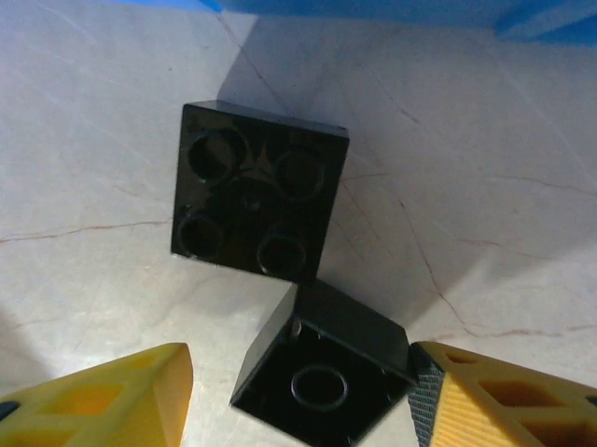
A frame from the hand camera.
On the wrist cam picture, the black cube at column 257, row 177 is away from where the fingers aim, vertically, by 2.0 inches up.
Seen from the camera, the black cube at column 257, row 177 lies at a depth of 2.7 inches.
